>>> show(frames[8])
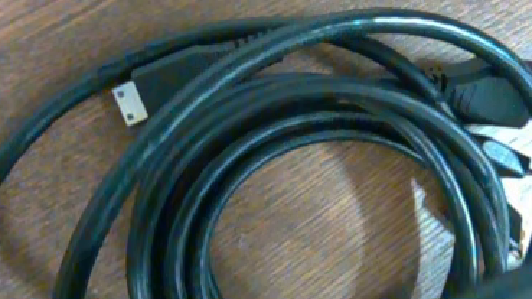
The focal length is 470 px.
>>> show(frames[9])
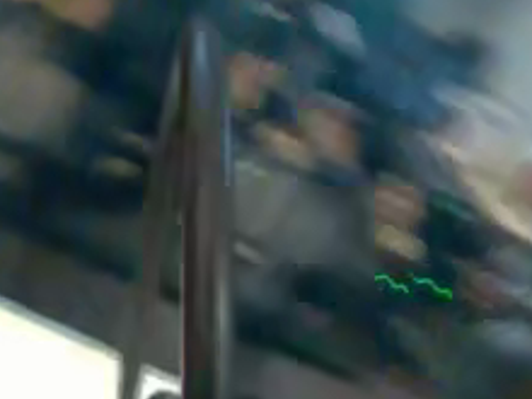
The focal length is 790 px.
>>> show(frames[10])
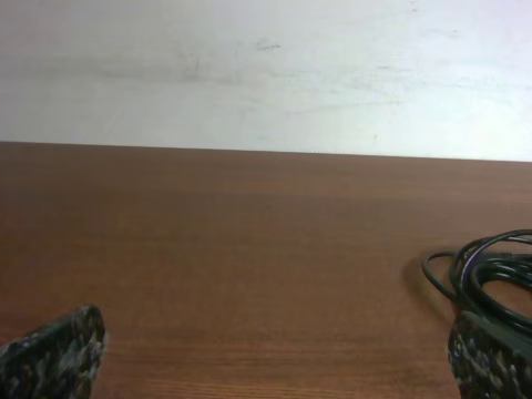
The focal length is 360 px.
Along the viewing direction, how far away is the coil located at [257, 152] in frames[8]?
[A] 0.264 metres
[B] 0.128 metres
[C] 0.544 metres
B
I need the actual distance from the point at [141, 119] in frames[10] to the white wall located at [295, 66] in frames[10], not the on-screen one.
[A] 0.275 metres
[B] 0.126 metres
A
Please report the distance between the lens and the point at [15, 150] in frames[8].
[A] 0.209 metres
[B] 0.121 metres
B
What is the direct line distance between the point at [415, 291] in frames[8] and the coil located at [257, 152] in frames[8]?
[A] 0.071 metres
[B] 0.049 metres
A
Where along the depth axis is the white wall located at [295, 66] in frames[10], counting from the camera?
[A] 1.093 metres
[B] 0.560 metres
B
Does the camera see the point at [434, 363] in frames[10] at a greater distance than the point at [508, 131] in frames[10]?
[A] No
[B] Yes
A
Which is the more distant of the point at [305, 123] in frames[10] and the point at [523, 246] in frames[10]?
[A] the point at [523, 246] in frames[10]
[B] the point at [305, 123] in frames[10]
B
